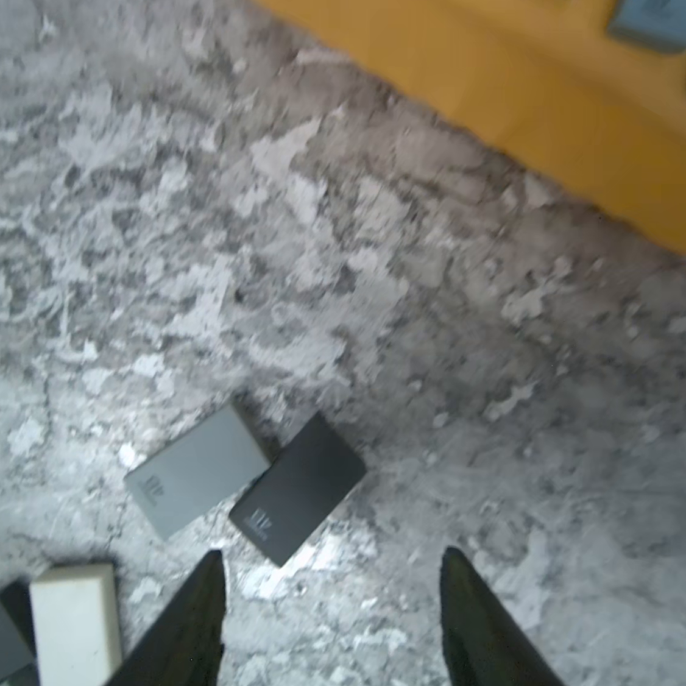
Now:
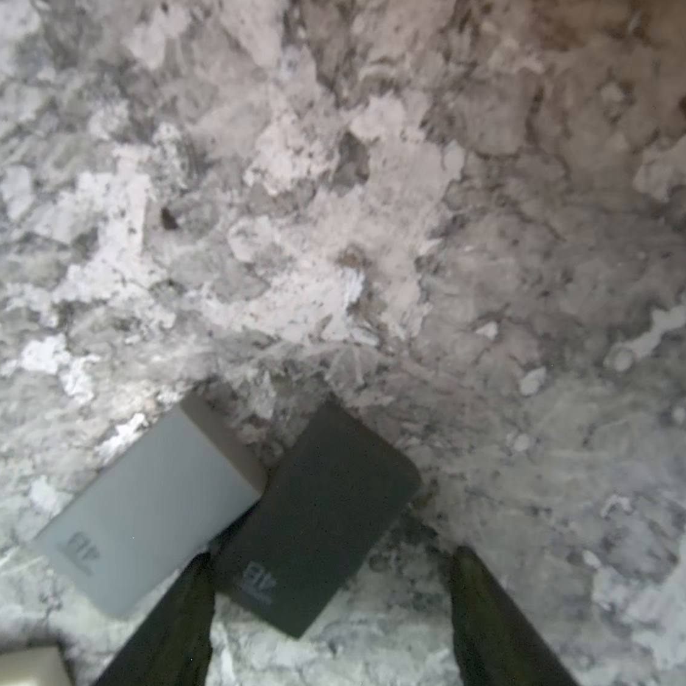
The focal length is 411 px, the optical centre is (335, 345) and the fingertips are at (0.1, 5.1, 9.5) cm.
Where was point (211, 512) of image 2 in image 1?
[238, 474]
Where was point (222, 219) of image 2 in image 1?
[269, 301]
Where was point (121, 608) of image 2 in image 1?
[167, 534]
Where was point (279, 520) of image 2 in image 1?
[279, 485]
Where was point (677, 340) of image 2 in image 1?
[525, 405]
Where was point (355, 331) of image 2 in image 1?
[337, 375]
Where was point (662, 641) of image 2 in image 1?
[518, 609]
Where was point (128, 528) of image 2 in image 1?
[184, 478]
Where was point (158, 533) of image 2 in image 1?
[203, 484]
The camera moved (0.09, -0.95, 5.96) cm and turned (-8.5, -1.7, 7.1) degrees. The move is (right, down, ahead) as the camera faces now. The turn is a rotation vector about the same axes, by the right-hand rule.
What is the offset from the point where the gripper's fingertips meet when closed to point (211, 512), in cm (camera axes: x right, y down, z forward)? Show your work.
Match in image 1: (238, 474)
Lens distortion: small
With the camera's turn undone = (238, 474) rotated by (8.5, 1.7, -7.1) degrees = (266, 419)
Disparity in y = 419 - 512 = -93 px
Pixels from centre = 419 - 345 = 74 px
Depth = (focal length × move down - pixels from centre × move ahead) / disparity = (411 × (-0.95) - 74 × 5.96) / (-93) = (-390.45 - 441.04) / (-93) = -831.49 / (-93) = 8.9 cm
Right of the camera ≈ -2.7 cm
Down from the camera ≈ 3.4 cm
From the fingertips = (right, down, depth) - fingertips = (-2.7, 3.4, 8.9) - (0.1, 5.1, 9.5) = (-2.8, -1.7, -0.6) cm
Would the fingertips close on that exact spot? maybe
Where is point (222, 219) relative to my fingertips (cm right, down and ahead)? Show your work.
Match in image 1: (269, 301)
Lens distortion: small
With the camera's turn undone = (269, 301) rotated by (8.5, 1.7, -7.1) degrees = (271, 246)
Disparity in x = 271 - 222 = 49 px
Pixels from centre = 271 - 335 = -64 px
Depth = (focal length × move right - pixels from centre × move ahead) / disparity = (411 × 0.09 - (-64) × 5.96) / 49 = (36.99 - (-381.44)) / 49 = 418.43 / 49 = 8.5 cm
Right of the camera ≈ -2.3 cm
Down from the camera ≈ -2.4 cm
From the fingertips = (right, down, depth) - fingertips = (-2.3, -2.4, 8.5) - (0.1, 5.1, 9.5) = (-2.4, -7.5, -1.0) cm
Would the fingertips close on that exact spot? no
